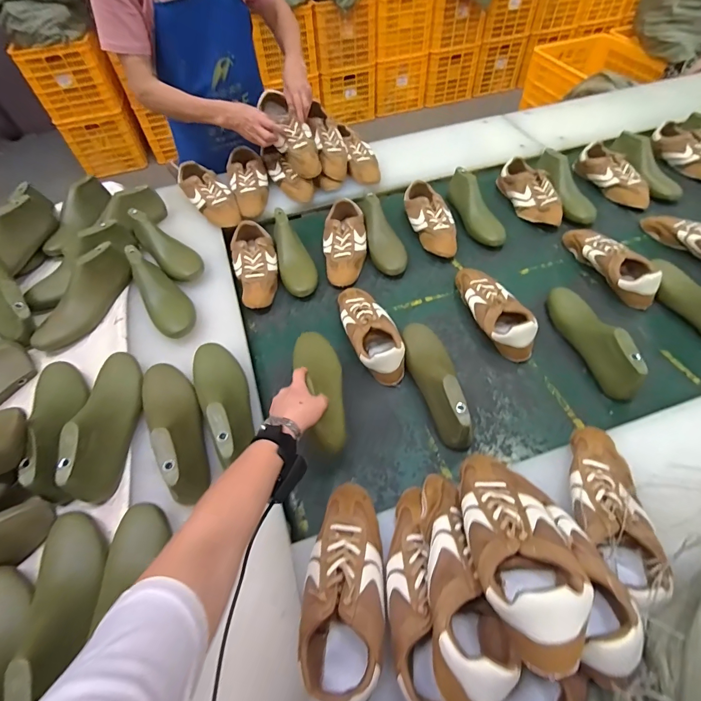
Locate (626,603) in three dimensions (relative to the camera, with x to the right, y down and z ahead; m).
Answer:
(0.301, 0.276, 0.418)

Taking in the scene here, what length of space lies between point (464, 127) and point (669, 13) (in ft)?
3.81

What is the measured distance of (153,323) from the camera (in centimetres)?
79.3

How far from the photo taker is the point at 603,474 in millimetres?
576

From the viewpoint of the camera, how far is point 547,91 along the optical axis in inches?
69.31

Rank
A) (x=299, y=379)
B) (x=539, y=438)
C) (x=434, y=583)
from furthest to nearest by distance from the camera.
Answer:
(x=539, y=438) → (x=299, y=379) → (x=434, y=583)

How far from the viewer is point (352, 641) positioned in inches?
19.38

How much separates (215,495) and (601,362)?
727 millimetres

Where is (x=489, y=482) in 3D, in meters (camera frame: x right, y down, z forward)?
(0.193, 0.183, 0.533)

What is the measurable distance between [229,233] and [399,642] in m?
0.96

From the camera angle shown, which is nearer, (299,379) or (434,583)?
(434,583)

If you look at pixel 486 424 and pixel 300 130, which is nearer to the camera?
pixel 486 424

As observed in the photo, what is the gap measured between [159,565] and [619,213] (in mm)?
1321

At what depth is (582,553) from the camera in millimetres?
462

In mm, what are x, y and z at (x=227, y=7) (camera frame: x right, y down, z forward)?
(-311, -872, 974)

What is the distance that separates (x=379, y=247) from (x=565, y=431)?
1.926 feet

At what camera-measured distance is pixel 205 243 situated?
0.99 m

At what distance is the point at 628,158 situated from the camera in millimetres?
1136

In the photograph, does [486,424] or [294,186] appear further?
[294,186]

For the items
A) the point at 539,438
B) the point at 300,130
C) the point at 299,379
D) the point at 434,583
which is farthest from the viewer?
the point at 300,130

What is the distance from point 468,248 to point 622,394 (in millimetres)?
498

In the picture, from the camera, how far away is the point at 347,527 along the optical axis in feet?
1.78

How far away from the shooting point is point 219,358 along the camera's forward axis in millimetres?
717
